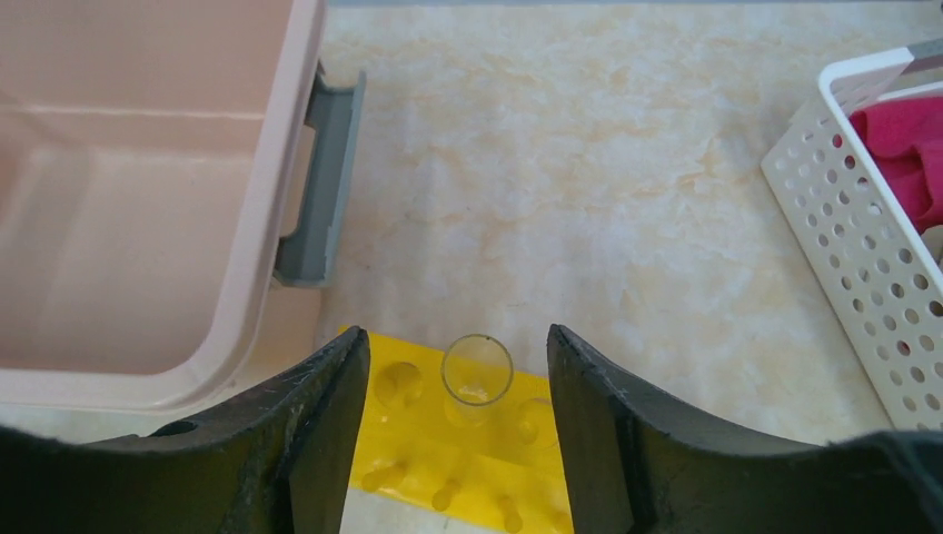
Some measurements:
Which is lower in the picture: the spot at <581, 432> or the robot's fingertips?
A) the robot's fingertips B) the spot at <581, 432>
B) the spot at <581, 432>
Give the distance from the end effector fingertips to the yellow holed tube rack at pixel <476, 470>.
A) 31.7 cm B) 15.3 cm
B) 15.3 cm
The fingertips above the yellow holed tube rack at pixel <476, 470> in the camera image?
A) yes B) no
A) yes
